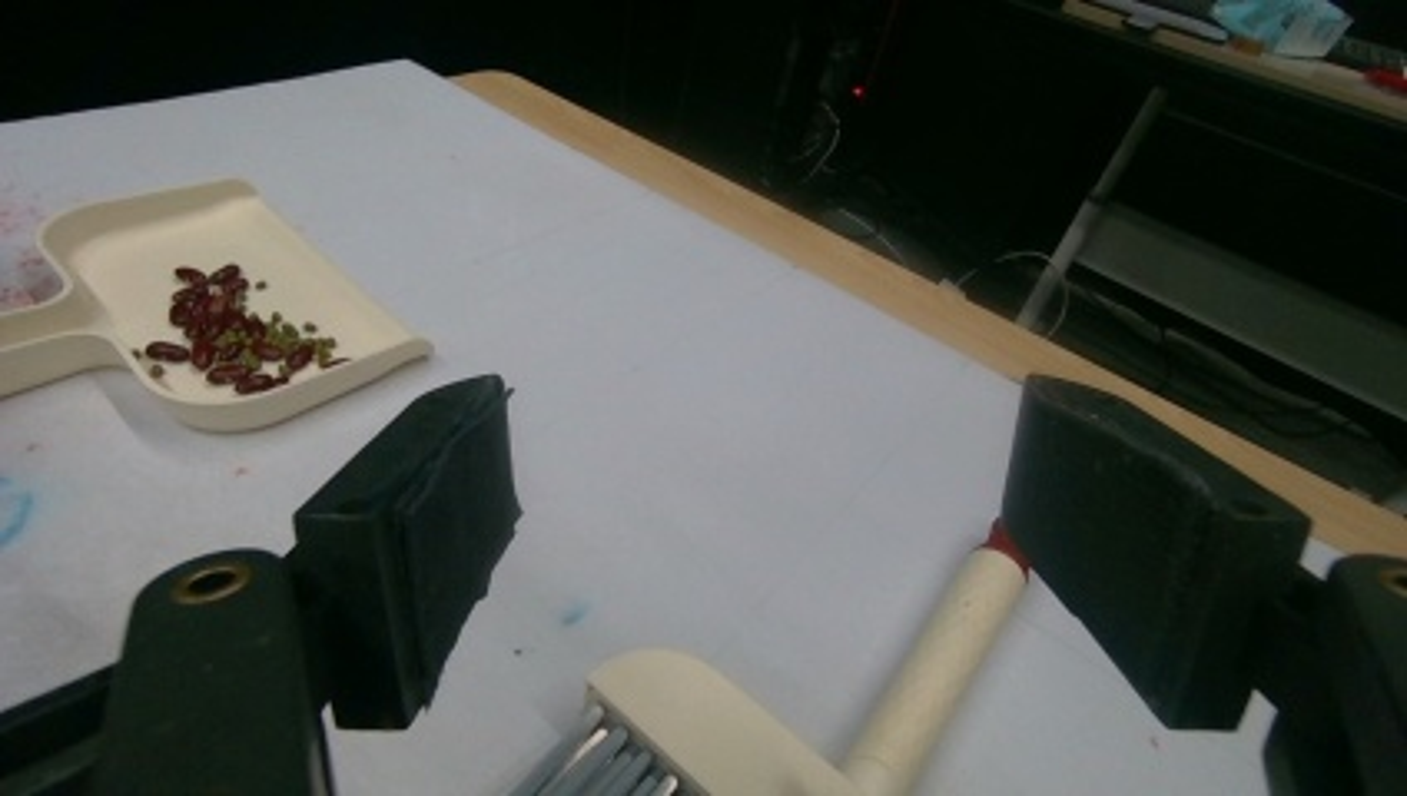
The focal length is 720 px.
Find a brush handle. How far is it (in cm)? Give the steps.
Position in the image: (897, 741)
Endpoints: (912, 649), (966, 680)
Span in the image = sqrt((966 - 912)^2 + (680 - 649)^2) = 62 px
True span ≈ 2.0 cm
Distance from the camera = focal length * true span / span in the image = 720 * 2.0 / 62 = 23.2 cm
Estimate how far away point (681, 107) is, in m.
1.678
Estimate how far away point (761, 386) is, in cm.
36.1
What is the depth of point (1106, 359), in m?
1.705
